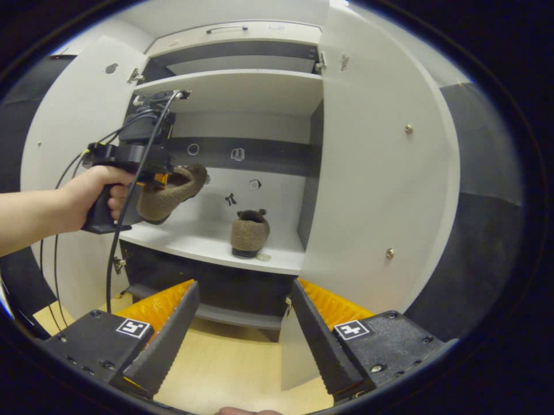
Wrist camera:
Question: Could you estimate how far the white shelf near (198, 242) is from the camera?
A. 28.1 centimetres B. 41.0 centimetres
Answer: B. 41.0 centimetres

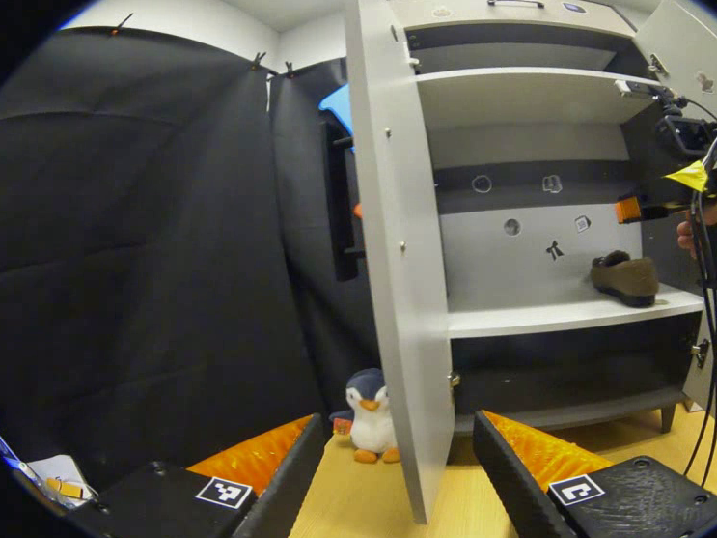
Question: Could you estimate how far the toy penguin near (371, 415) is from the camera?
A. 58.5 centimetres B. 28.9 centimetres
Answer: A. 58.5 centimetres

